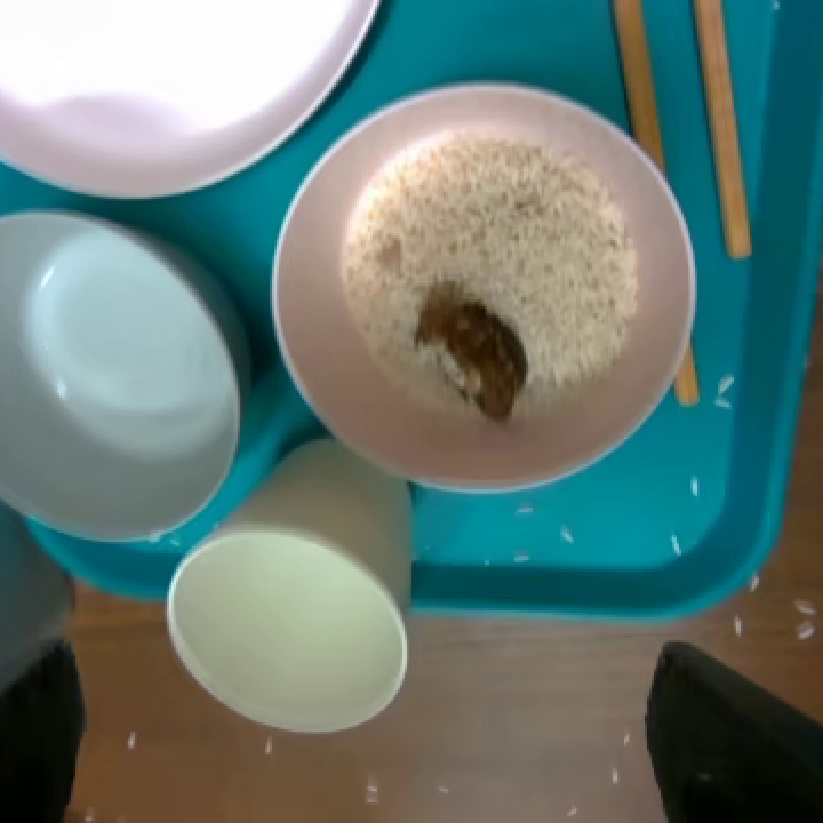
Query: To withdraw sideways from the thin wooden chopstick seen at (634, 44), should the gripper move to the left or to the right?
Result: left
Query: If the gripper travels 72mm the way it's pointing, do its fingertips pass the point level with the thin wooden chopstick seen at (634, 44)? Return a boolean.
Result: false
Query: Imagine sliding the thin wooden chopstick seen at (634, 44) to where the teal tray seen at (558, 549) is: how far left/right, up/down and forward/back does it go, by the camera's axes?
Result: left: 2mm, then down: 162mm, then forward: 77mm
